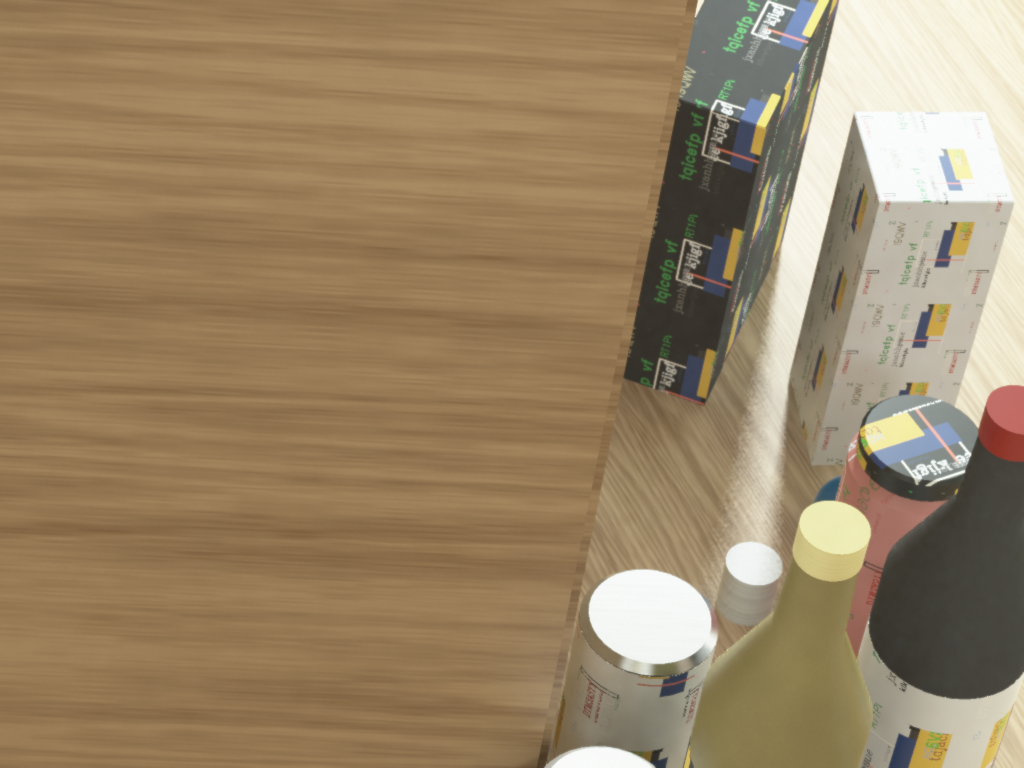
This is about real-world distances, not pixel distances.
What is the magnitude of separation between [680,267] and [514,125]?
54.7 cm

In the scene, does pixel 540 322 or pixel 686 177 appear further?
pixel 686 177

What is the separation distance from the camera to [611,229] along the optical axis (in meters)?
1.416

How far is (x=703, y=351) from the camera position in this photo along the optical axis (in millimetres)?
1947

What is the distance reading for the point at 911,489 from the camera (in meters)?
1.745

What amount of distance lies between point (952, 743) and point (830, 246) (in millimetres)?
340

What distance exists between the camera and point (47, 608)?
1.561 m

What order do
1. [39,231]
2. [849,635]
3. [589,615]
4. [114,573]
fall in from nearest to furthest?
[39,231] → [114,573] → [589,615] → [849,635]

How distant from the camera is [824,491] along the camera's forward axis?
189.5cm

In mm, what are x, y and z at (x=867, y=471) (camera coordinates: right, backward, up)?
(173, -1757, -42)

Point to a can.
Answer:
(637, 667)

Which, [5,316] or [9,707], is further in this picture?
[9,707]

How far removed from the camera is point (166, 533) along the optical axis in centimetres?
153.0

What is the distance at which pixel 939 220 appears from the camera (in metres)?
1.830

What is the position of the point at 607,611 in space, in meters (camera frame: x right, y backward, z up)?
(0.045, -1.698, -0.107)

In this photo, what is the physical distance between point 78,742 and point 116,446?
0.195 meters

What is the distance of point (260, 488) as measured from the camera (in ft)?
4.964

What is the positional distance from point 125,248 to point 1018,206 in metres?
0.841

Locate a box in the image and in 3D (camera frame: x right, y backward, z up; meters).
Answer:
(899, 270), at (0.198, -1.852, 0.058)
